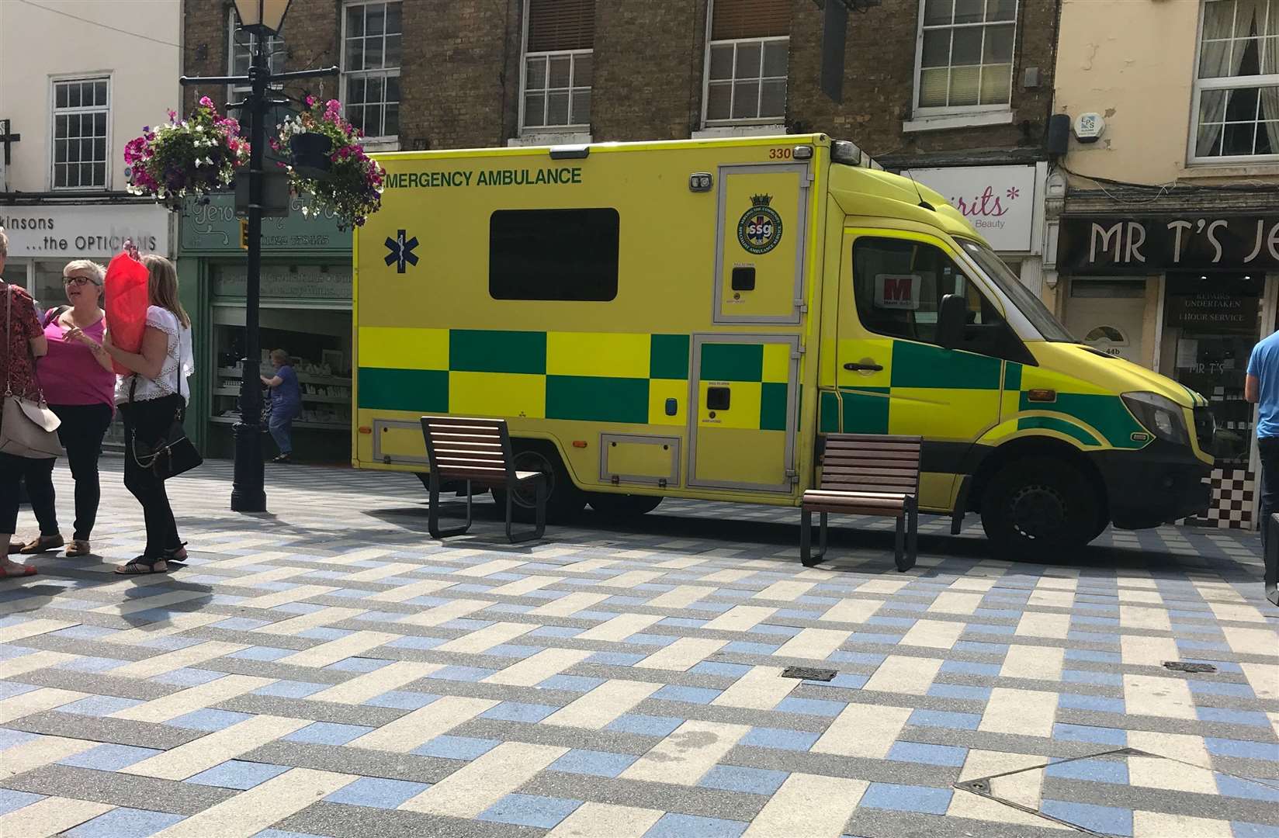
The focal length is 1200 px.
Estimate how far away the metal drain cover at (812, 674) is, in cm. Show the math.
Opposite edges: (782, 671), (836, 676)
Actual size ≈ 22.1 cm
Size in pixels = √((836 - 782)² + (676 - 671)²) = 54 px
Depth = focal length · actual size / size in pixels = 1200 · 22.1 / 54 = 491.1 cm
